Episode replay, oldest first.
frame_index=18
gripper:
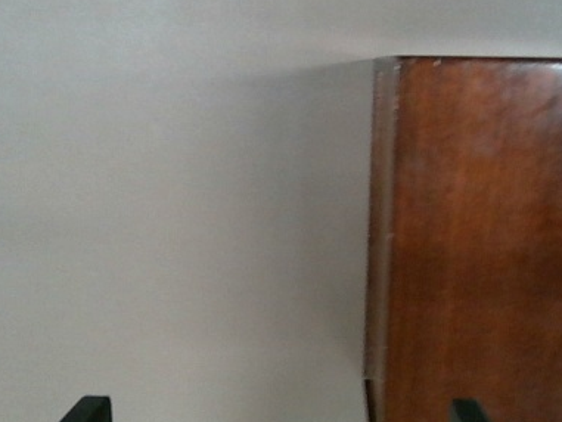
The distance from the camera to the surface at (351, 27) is 54.2 centimetres.
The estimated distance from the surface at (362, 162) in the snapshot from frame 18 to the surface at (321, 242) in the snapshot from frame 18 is 9.4 centimetres.
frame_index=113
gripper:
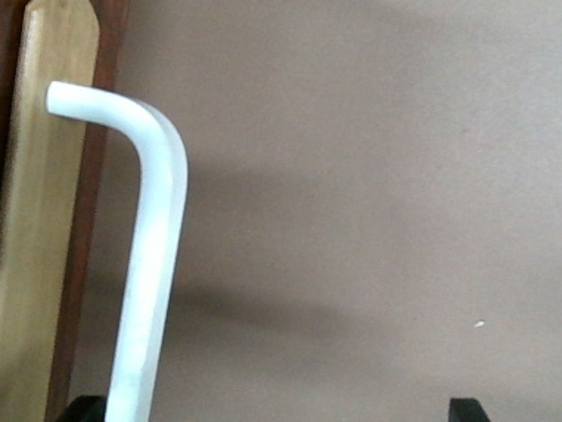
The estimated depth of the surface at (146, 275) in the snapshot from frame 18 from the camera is 62.6 centimetres.
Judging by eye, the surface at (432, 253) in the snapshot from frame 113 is 26.5 centimetres from the camera.
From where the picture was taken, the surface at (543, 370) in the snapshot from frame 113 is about 26.1 centimetres away.
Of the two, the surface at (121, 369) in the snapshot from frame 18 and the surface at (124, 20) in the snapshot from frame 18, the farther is the surface at (121, 369) in the snapshot from frame 18.
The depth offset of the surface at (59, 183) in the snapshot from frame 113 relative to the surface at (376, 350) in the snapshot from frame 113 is -12.8 centimetres.
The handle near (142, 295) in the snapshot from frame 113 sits 13.1 centimetres from the camera.
